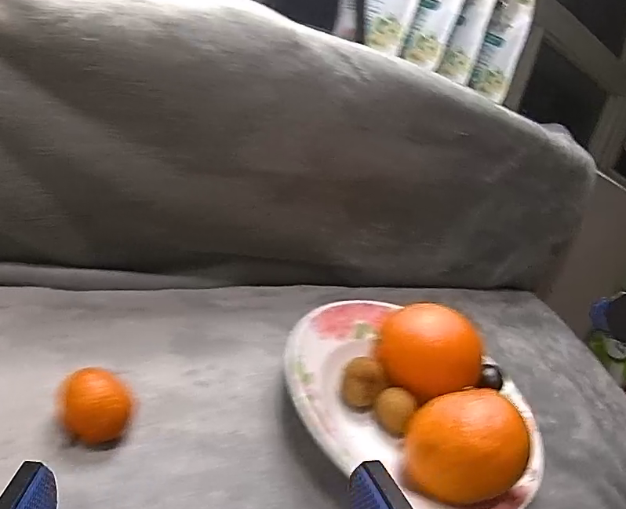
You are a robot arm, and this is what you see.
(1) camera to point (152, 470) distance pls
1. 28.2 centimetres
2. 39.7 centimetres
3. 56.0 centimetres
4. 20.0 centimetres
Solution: 4
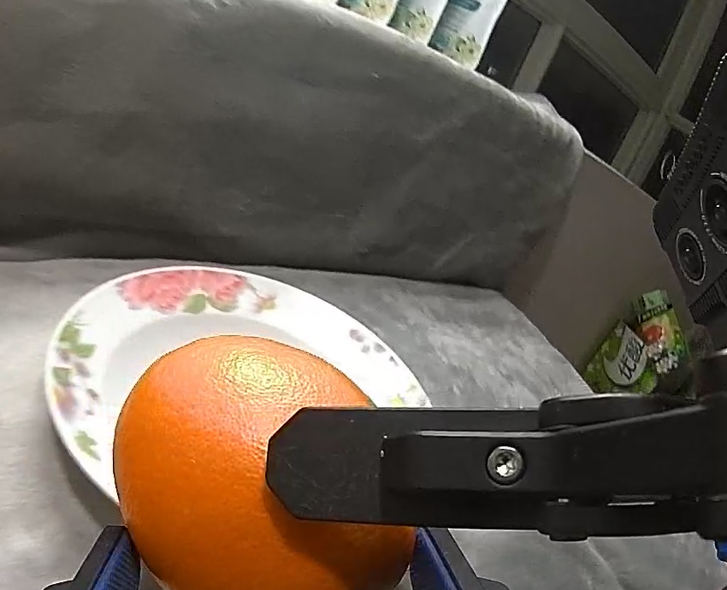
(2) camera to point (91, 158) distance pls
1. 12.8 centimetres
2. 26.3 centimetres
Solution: 2
